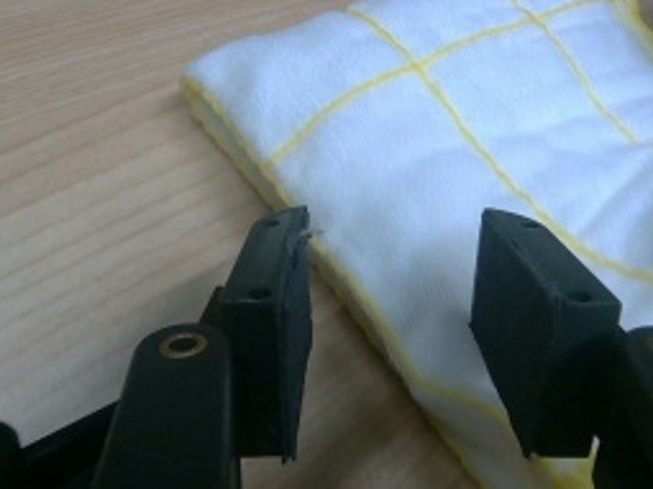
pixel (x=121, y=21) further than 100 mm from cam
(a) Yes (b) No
(a)
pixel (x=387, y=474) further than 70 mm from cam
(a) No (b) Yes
(b)
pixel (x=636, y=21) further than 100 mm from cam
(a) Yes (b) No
(a)
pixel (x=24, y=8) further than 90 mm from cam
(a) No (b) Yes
(b)
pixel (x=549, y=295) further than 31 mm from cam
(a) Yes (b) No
(a)
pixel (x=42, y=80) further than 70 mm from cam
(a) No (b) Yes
(b)
